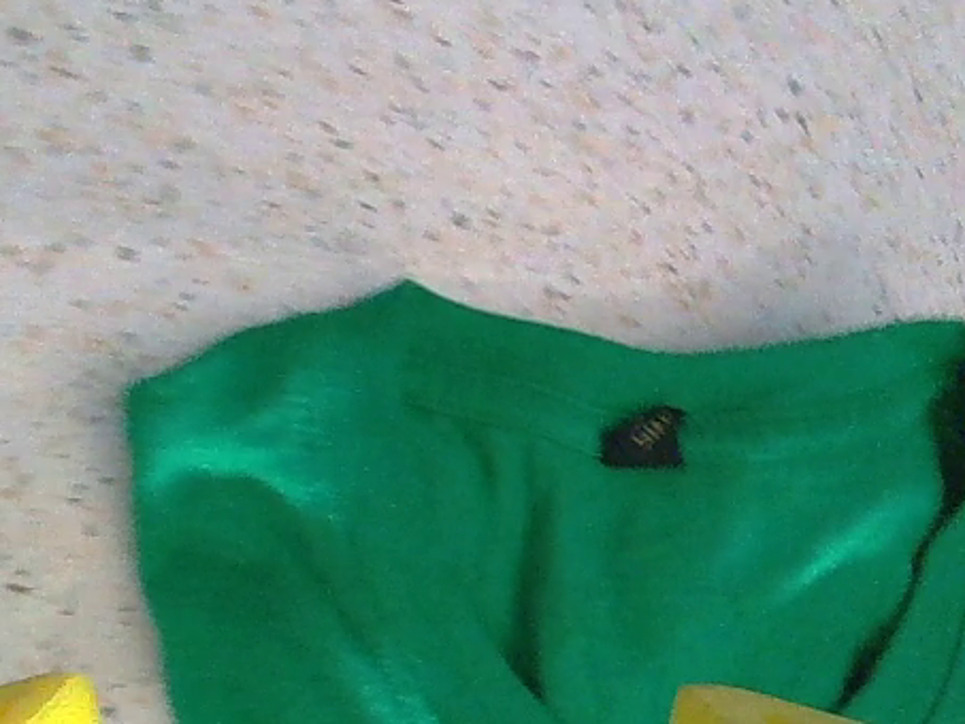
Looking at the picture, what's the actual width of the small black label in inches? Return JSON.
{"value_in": 0.6}
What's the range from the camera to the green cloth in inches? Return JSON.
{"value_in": 6.4}
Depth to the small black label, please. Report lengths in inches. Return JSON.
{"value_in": 7.1}
